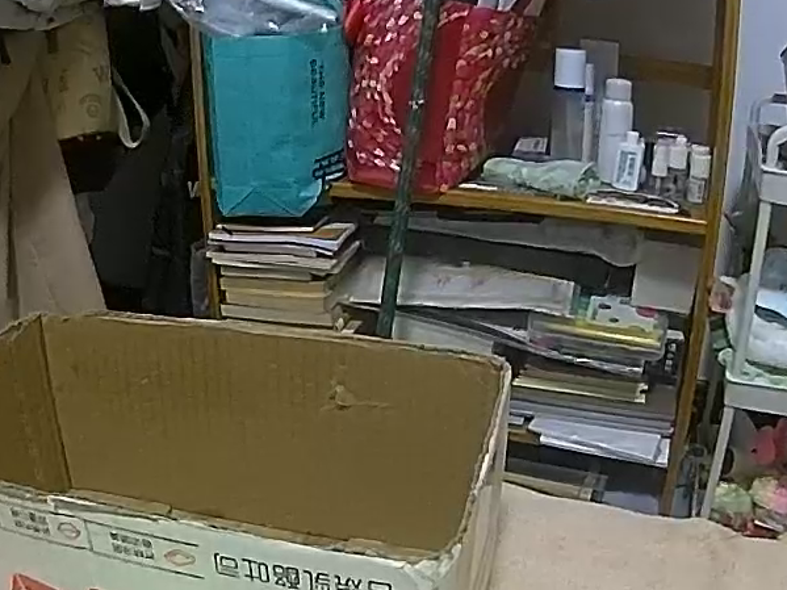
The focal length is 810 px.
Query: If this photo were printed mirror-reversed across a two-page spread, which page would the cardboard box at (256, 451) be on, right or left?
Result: right
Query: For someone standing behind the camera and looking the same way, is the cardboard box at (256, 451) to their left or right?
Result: left
